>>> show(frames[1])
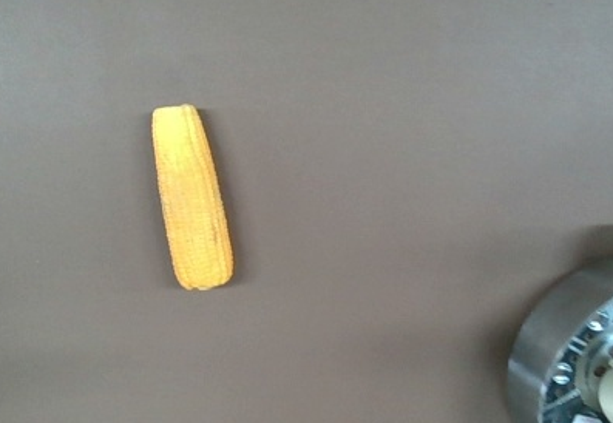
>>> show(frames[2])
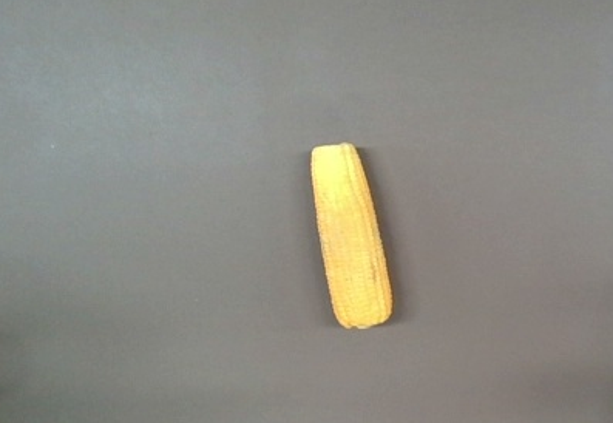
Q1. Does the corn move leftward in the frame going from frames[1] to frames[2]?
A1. No.

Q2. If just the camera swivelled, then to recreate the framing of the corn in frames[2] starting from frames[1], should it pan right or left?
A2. Left.

